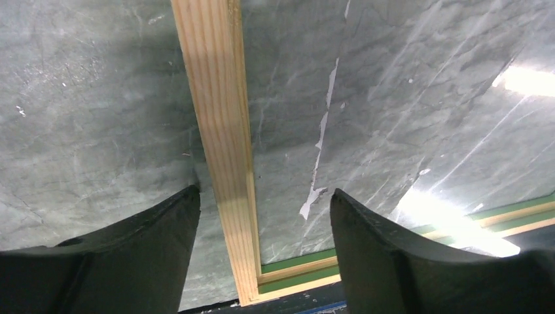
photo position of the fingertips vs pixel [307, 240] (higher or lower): Higher.
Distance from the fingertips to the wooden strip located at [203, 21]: 4 inches.
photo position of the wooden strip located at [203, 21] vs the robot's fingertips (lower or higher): Higher.
